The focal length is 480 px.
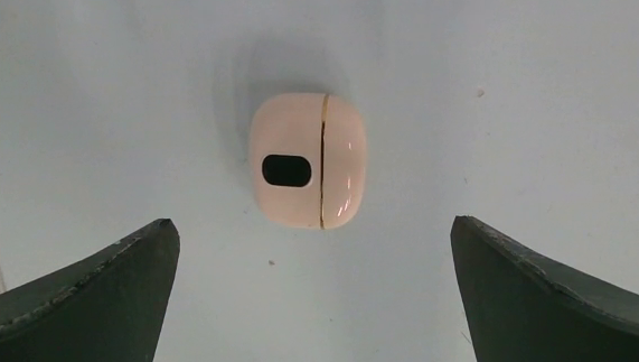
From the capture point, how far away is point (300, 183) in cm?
18.2

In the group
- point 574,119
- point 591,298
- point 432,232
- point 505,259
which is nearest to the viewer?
point 591,298

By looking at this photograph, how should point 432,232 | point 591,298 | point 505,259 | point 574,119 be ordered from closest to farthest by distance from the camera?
point 591,298 → point 505,259 → point 574,119 → point 432,232

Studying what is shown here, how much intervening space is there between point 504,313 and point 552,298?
2.1 cm

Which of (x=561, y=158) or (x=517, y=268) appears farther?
(x=561, y=158)

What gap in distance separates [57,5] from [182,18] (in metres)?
0.054

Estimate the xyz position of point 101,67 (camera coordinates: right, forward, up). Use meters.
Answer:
(-0.093, 0.202, 0.048)

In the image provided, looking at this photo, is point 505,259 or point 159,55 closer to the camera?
point 505,259

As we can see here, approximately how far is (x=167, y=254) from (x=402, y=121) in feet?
0.339

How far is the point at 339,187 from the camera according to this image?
183 millimetres

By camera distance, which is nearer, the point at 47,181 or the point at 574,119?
the point at 574,119

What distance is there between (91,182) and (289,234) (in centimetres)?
9.5

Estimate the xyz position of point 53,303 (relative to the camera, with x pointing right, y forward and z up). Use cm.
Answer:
(-4.7, 8.4, -2.1)

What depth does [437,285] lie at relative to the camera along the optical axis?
8.46 inches

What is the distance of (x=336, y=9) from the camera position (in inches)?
7.17

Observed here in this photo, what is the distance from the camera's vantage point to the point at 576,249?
201 mm

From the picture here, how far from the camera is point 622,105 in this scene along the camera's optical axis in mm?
180

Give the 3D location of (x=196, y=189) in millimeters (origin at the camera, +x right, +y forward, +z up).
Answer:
(-55, 215, -4)

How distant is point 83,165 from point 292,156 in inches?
4.15

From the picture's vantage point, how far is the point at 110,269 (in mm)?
104

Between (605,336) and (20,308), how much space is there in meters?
0.093

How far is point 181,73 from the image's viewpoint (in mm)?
198

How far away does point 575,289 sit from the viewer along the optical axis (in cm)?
9.2
